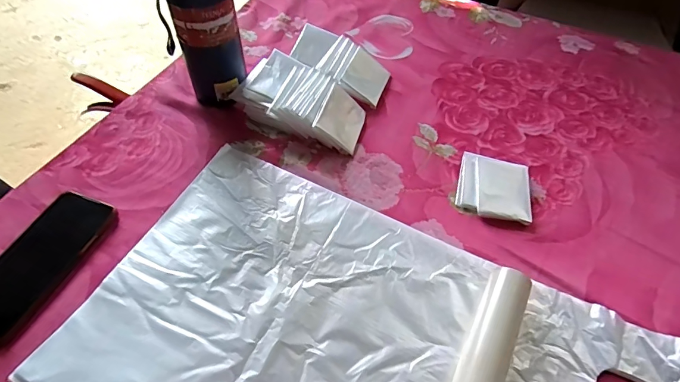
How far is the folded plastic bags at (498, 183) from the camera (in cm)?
50.9
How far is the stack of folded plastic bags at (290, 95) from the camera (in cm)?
56.7
